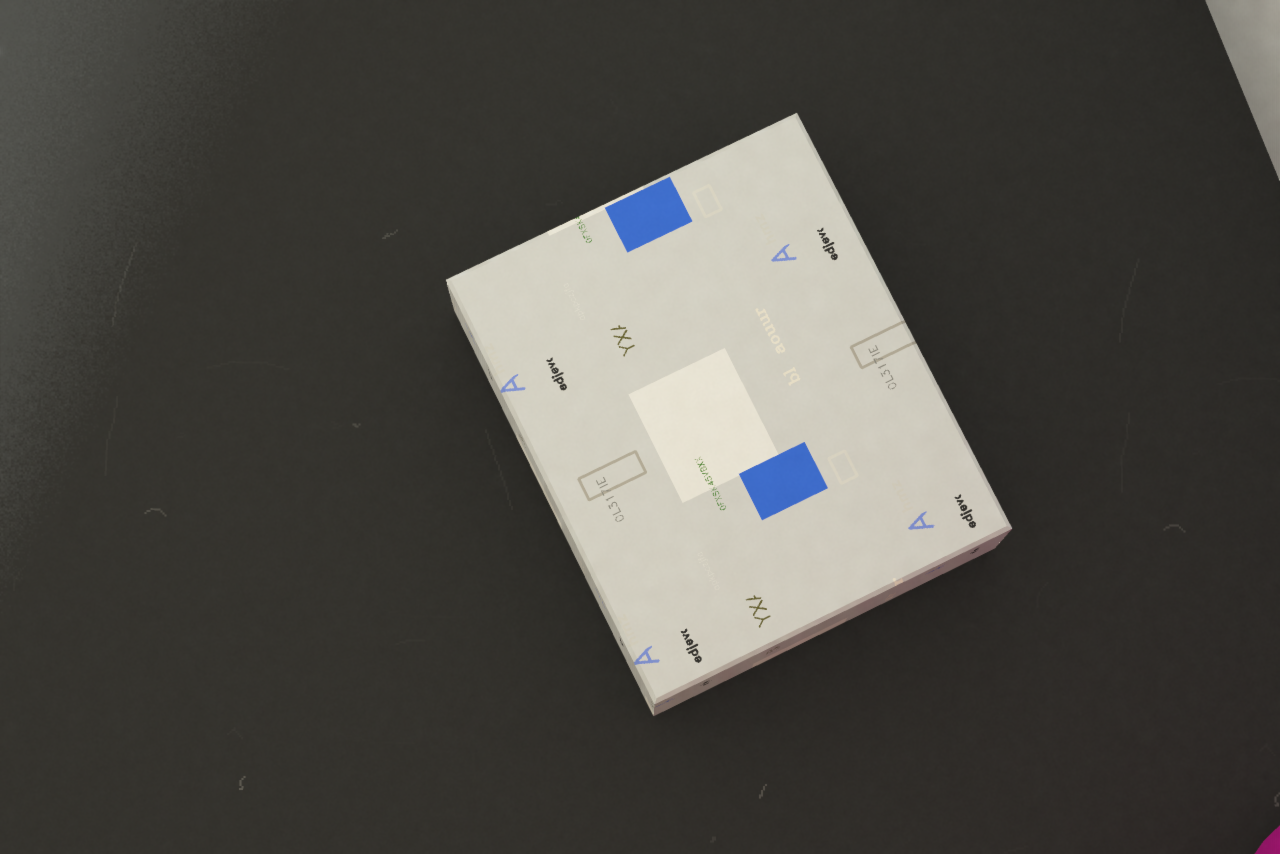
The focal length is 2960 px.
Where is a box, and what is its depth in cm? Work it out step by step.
Position in the image: (727, 413)
Edges: (623, 196), (834, 626)
Span in the image = √((834 - 623)² + (626 - 196)²) = 479 px
True span ≈ 8.7 cm
Distance = focal length · true span / span in the image = 2960 · 8.7 / 479 = 53.8 cm
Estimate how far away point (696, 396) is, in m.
0.53
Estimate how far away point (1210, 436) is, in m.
0.56
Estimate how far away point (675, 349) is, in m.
0.54
